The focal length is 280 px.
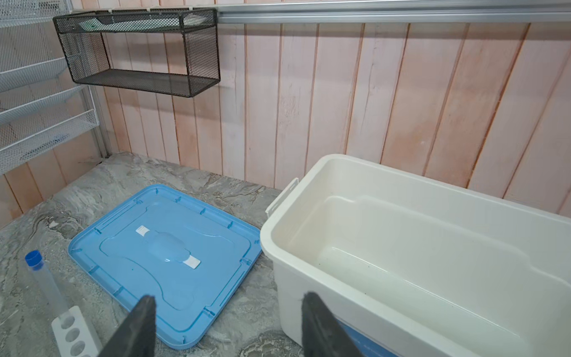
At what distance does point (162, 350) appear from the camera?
0.39 m

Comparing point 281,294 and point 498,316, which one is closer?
point 281,294

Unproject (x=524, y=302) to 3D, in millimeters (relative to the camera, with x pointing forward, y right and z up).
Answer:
(444, 292, -142)

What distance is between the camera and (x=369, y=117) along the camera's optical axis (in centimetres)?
56.2

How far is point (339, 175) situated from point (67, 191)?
2.158 feet

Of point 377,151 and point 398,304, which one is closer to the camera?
point 398,304

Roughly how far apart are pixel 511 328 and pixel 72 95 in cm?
92.6

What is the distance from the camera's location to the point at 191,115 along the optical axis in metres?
0.67

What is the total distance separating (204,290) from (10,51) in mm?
665

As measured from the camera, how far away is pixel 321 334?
8.2cm

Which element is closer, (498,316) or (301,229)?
(301,229)

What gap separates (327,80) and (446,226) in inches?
11.43

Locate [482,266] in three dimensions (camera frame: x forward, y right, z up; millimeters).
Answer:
(455, 255, -107)

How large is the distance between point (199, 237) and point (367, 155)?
0.37 metres

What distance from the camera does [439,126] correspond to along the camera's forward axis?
54.0 cm

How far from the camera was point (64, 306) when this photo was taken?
33.8cm

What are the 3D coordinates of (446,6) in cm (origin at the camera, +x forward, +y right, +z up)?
(42.0, 21.5, 22.4)

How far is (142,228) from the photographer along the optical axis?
550 millimetres

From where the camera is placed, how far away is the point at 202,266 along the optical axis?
19.60 inches

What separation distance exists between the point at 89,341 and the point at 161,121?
0.51m

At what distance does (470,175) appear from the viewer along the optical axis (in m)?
0.57
